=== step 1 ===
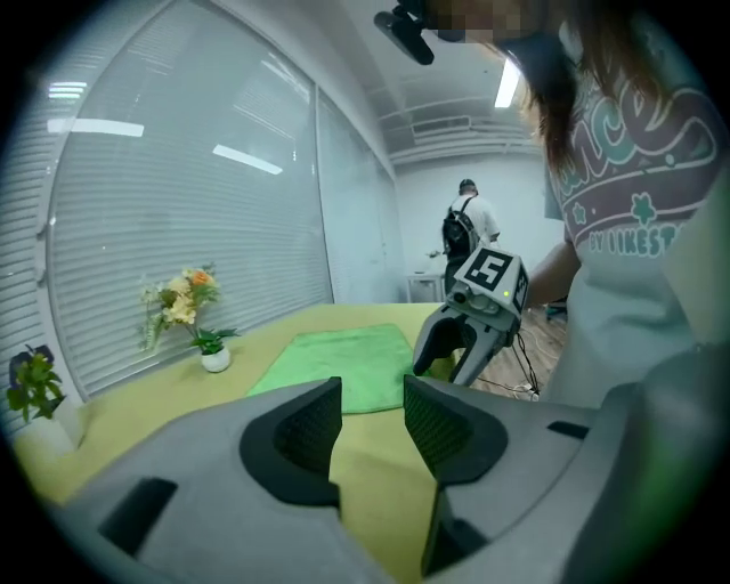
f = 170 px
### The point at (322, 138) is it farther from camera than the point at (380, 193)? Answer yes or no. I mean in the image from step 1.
No

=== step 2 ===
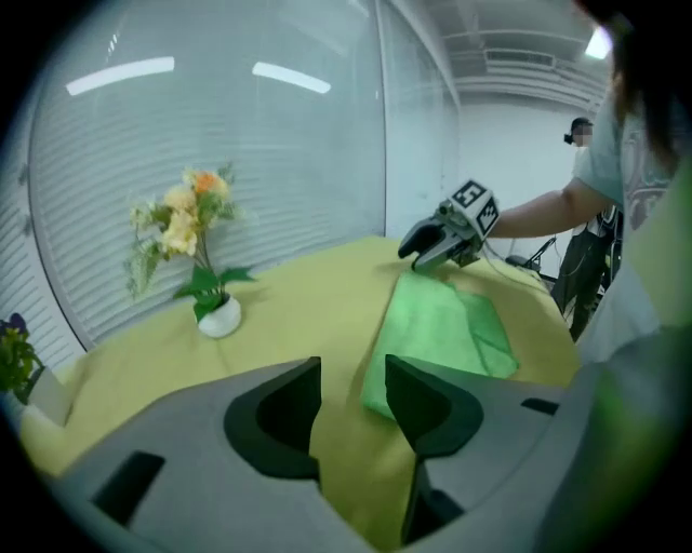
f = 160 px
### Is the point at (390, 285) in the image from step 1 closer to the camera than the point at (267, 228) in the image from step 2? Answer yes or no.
No

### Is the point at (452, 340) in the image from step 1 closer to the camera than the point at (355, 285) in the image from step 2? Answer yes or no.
Yes

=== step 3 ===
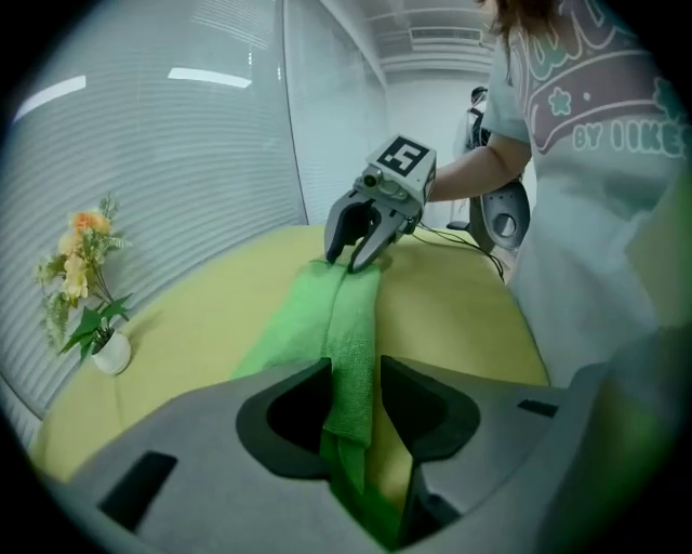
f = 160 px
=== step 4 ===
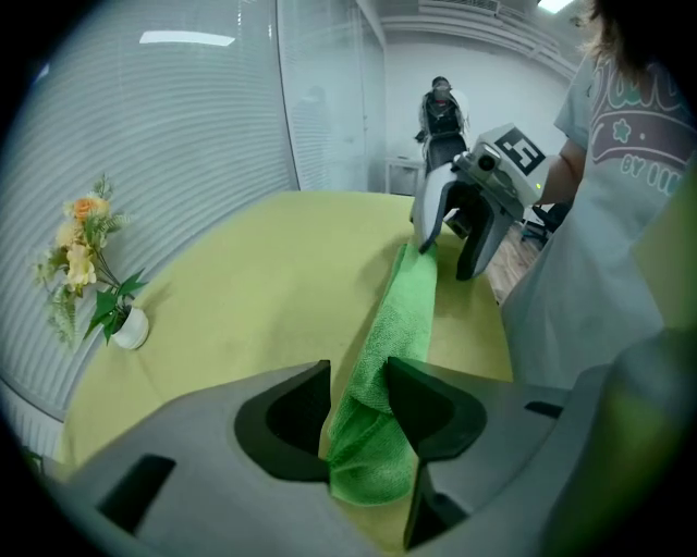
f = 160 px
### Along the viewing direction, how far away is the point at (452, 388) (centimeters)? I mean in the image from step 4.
6.4

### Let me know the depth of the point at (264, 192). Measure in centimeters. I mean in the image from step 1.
57.8

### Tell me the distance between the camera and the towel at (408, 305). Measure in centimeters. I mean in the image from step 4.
12.5

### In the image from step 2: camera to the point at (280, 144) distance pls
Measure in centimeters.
32.7

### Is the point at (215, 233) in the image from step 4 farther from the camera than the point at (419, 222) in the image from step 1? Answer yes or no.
No

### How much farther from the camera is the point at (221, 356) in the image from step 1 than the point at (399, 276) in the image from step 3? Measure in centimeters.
5.1

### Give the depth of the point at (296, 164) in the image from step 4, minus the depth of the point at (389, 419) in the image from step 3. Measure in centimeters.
50.6

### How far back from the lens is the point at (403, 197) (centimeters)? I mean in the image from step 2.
83.0

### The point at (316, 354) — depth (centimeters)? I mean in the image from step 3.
12.1

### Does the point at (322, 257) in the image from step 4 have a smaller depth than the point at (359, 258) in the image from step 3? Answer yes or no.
No

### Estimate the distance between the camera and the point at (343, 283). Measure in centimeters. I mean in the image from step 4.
19.8

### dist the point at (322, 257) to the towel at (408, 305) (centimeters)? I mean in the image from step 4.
15.3

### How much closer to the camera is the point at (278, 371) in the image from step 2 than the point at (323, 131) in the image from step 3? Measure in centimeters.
60.5

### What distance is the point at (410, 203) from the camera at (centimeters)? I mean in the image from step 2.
91.2

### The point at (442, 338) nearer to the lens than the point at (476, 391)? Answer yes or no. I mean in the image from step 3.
No

